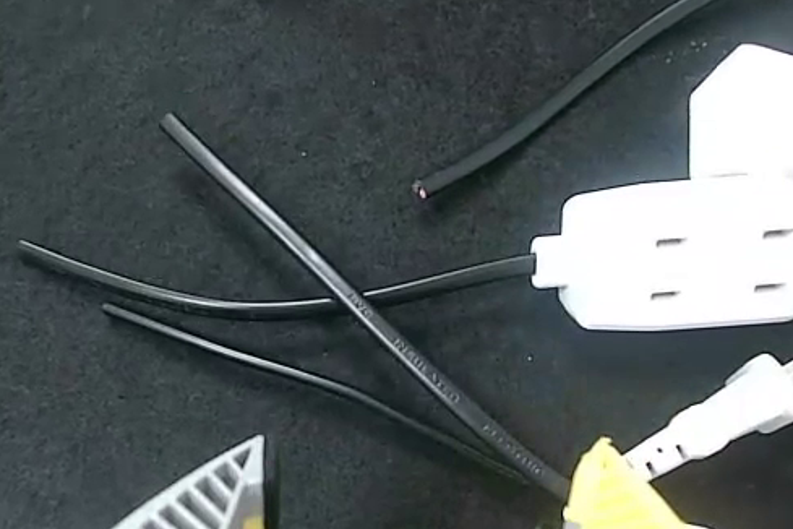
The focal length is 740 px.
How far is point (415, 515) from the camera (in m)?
0.166
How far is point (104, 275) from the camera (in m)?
0.180
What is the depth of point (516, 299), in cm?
17.9
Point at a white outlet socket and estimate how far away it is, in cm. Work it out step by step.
Location: (685, 255)
Opposite edges: (674, 181), (683, 328)
Apparent size = √((683 − 674)² + (328 − 181)²) = 147 px
Actual size ≈ 3.2 cm
Distance from the camera = focal length × actual size ÷ apparent size = 740 × 3.2 ÷ 147 = 16.1 cm
